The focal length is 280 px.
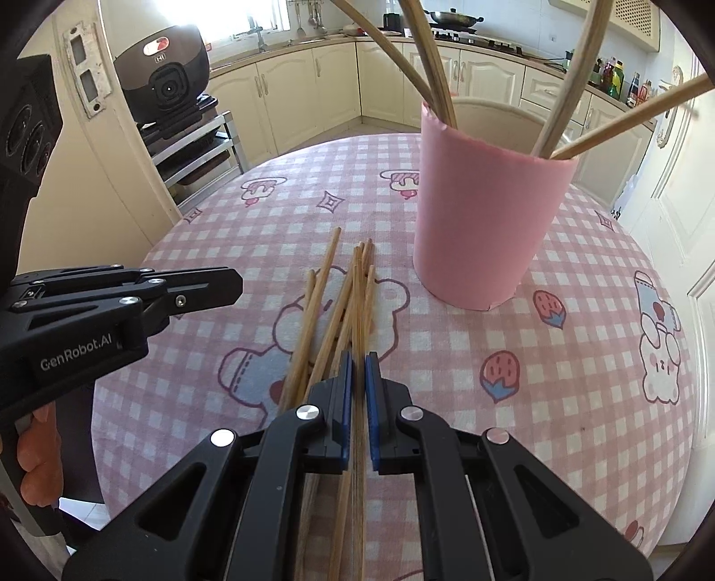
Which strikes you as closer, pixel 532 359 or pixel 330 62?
pixel 532 359

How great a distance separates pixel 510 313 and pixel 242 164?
2.920 feet

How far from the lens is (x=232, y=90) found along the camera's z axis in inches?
41.58

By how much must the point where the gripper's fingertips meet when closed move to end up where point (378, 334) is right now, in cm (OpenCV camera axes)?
(1.2, -1.1, 3.2)

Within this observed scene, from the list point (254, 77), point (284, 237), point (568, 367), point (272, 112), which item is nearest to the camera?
point (568, 367)

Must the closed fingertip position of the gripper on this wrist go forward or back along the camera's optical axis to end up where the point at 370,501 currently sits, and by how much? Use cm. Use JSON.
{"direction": "back", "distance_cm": 2.3}

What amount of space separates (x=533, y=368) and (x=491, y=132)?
0.14m

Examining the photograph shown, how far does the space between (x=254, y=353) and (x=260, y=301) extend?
0.04m

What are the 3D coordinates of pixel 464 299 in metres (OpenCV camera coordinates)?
(0.065, 0.005, 0.159)

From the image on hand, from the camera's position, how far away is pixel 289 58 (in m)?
1.17

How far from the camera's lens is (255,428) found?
0.13 meters

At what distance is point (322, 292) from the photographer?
178 millimetres

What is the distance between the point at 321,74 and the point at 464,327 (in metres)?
1.93

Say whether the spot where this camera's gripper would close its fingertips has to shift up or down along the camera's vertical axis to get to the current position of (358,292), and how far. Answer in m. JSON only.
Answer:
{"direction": "up", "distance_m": 0.035}

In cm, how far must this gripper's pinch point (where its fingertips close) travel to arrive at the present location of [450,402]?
5.4

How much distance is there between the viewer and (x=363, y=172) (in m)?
0.26

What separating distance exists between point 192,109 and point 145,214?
1.734ft

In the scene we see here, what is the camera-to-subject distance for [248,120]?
125.3 cm

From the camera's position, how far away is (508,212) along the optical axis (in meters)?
0.10

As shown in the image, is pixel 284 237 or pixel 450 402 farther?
pixel 284 237

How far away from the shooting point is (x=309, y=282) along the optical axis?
184 mm

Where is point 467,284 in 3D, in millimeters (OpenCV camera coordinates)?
(63, -4, 148)

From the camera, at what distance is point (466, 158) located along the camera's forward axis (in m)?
0.09

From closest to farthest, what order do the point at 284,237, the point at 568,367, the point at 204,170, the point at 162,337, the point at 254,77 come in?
the point at 568,367
the point at 162,337
the point at 284,237
the point at 204,170
the point at 254,77

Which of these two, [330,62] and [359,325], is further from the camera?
[330,62]

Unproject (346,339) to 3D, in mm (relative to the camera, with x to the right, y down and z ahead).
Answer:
(-6, 27, 152)

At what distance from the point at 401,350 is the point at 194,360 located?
0.13 meters
